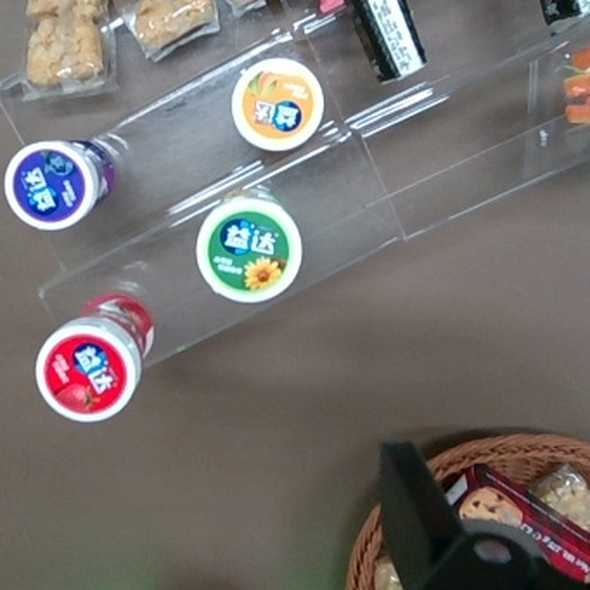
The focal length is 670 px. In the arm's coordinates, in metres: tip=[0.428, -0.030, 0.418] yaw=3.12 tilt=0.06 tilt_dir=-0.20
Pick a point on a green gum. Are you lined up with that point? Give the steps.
Green gum: pixel (251, 248)
Where the gripper would land: (238, 278)
Gap right in the picture ≈ 0.007 m
Gap up in the picture ≈ 0.015 m
Picture right, in the arm's axes = (cos(yaw), sin(yaw)) = (cos(3.12), sin(3.12)) = (-1.000, 0.022)
Picture up, in the arm's axes = (-sin(yaw), cos(yaw)) = (-0.022, -1.000)
Move = gap right · picture right + gap up · picture up = 0.007 · (-1.000, 0.022) + 0.015 · (-0.022, -1.000) = (-0.007, -0.015) m
New position = tip + move = (0.428, -0.030) + (-0.007, -0.015) = (0.421, -0.045) m
Length of the move = √((-0.007)² + (-0.015)²) = 0.017 m
Lined up (within 0.02 m)? 0.017 < 0.02, so yes
